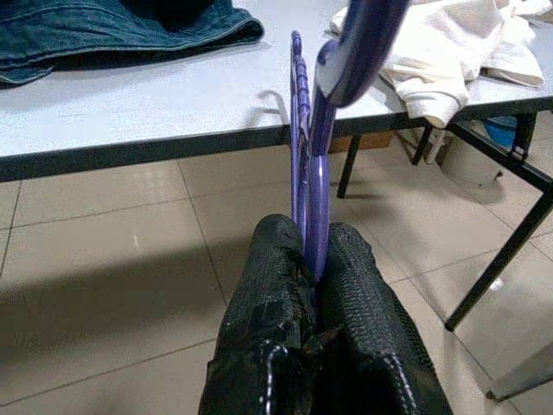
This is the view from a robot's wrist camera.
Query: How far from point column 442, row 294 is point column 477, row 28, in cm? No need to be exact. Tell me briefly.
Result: Straight line: 87 centimeters.
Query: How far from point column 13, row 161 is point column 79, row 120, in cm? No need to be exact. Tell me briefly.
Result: Straight line: 5 centimeters.
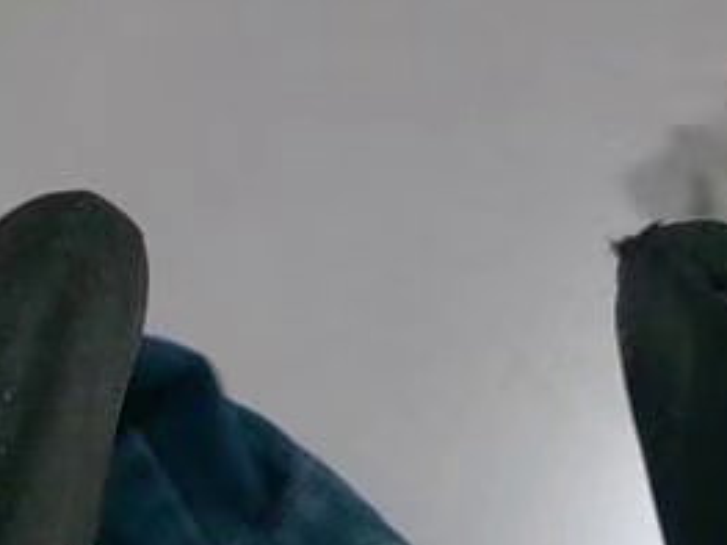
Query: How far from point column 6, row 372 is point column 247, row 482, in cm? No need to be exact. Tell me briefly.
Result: Straight line: 16 centimeters.
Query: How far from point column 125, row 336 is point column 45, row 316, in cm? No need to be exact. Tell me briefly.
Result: Straight line: 2 centimeters.
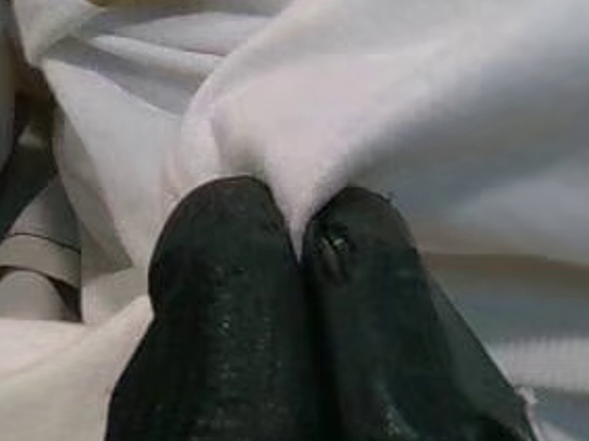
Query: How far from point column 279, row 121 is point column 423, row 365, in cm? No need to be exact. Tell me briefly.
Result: Straight line: 4 centimeters.
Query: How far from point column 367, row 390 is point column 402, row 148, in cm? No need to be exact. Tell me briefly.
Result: Straight line: 4 centimeters.
